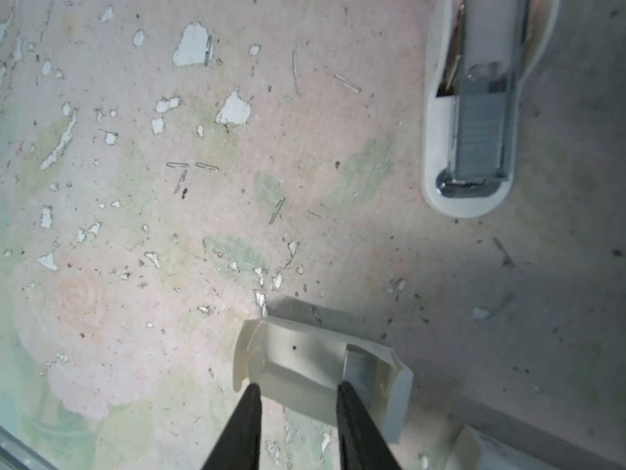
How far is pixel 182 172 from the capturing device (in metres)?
0.13

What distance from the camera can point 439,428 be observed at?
107mm

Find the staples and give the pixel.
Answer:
[358, 366]

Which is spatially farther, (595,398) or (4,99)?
(4,99)

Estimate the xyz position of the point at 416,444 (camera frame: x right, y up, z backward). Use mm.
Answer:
(42, -81, -109)

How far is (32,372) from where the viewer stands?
153 millimetres

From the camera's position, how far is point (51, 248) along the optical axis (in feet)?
0.48

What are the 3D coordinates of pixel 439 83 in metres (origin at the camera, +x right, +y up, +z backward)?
(0.042, 0.047, -0.093)

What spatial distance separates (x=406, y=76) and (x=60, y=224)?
19.1 cm

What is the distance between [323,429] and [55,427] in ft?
0.57

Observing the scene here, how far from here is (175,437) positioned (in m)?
0.13

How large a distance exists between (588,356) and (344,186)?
102 millimetres

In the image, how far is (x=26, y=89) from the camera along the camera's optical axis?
0.14 metres

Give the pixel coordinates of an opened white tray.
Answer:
(291,366)

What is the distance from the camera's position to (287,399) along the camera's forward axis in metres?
0.11

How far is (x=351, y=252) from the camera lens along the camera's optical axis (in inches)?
4.39

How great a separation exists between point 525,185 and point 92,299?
210 mm

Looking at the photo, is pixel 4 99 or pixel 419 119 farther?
pixel 4 99

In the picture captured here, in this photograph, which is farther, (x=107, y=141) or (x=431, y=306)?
(x=107, y=141)
